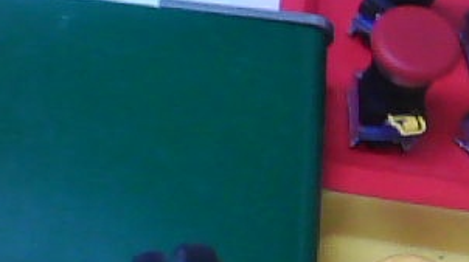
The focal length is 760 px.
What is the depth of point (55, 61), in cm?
33.6
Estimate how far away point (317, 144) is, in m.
0.32
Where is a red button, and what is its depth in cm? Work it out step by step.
Position in the image: (413, 42)
Edge pixels: (393, 10), (434, 79)
Size in the image = √((434 - 393)² + (79 - 10)²) = 80 px
True size ≈ 3.6 cm
Depth = focal length · true size / size in the image = 760 · 3.6 / 80 = 34.2 cm
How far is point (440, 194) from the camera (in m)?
0.35
